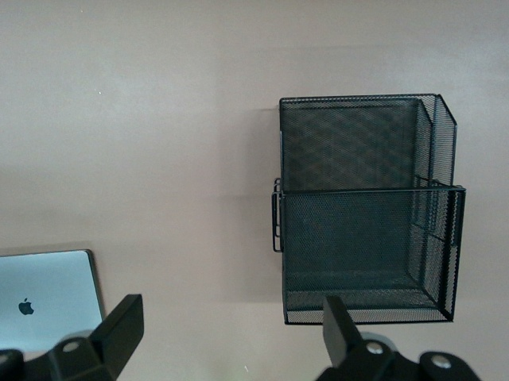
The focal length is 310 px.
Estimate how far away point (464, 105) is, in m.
0.53
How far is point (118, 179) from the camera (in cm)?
57.7
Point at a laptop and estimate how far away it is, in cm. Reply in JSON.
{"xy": [50, 298], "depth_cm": 62.2}
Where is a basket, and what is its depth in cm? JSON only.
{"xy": [368, 205], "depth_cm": 56.6}
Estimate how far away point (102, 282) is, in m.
0.62
